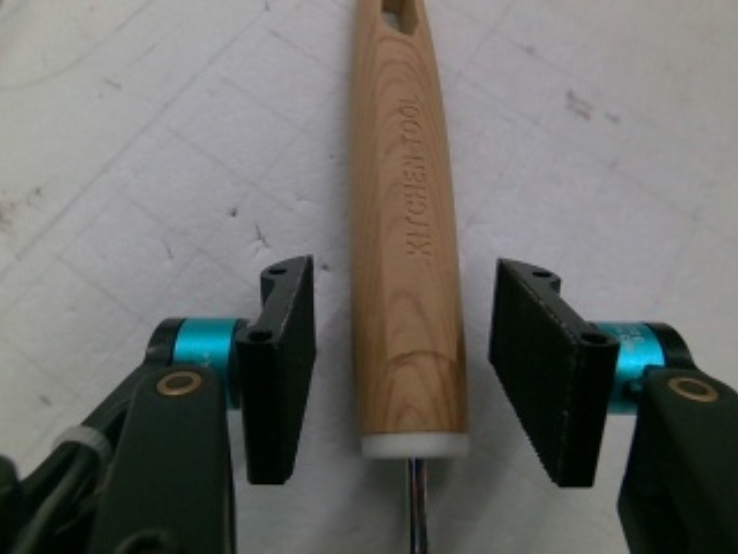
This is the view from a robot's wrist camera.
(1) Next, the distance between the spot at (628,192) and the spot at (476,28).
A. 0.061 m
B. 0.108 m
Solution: A. 0.061 m
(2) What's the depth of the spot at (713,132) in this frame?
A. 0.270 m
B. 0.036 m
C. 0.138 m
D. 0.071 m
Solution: C. 0.138 m
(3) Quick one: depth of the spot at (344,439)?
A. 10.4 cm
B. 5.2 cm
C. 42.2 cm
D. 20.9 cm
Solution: A. 10.4 cm
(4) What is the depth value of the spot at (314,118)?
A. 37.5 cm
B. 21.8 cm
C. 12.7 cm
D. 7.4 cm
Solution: C. 12.7 cm
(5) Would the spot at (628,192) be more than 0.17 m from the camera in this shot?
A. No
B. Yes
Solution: A. No
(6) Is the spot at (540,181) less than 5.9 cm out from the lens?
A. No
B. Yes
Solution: A. No
